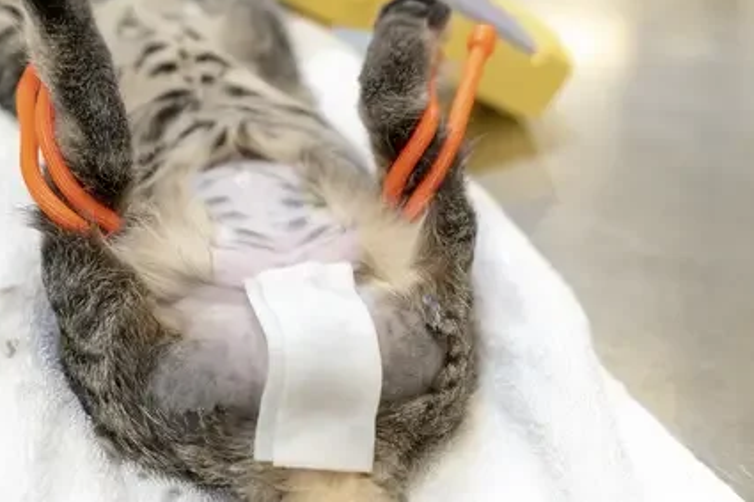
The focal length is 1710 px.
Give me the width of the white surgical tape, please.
0.035 meters.
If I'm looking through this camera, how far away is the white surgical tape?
0.536 meters.
